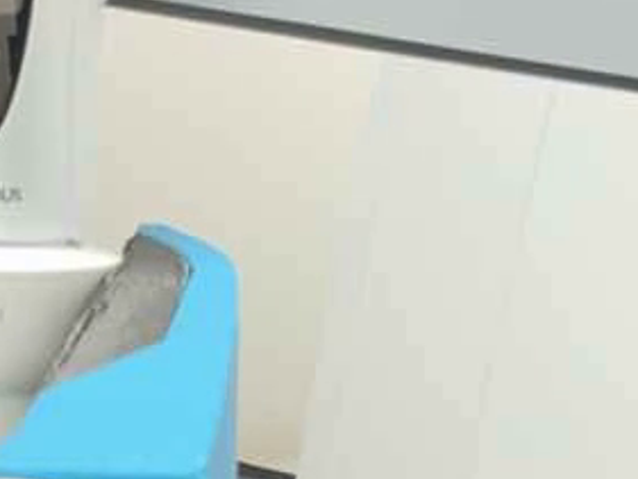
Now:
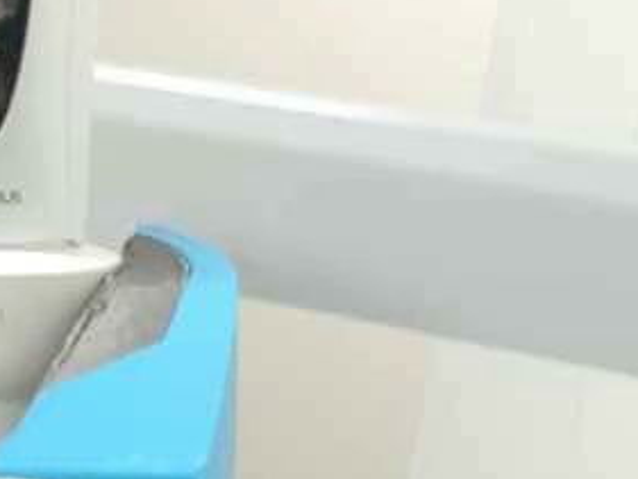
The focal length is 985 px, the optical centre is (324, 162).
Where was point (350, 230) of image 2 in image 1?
out of view
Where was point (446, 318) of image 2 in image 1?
[417, 22]
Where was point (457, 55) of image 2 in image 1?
out of view
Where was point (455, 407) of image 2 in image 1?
[374, 261]
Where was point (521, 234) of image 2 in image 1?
out of view
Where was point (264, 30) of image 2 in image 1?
out of view
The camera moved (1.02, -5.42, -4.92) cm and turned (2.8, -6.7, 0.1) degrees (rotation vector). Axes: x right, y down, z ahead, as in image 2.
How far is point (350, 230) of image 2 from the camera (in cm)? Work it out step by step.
Same point in image 1: out of view, so can't triangulate
Depth by eye ≈ 23.4 cm
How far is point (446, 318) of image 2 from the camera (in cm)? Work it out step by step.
Same point in image 1: (417, 22)
Lens distortion: small
With the camera's turn undone = (417, 22) rotated by (-2.8, 6.7, -0.1) degrees = (534, 69)
Disparity in y = 69 - 318 = -249 px
Pixels from centre = 69 - 162 = -93 px
Depth = (focal length * move down - pixels from centre * move ahead) / disparity = (985 * (-5.42) - (-93) * (-4.92)) / (-249) = (-5338.7 - 457.56) / (-249) = -5796.26 / (-249) = 23.3 cm
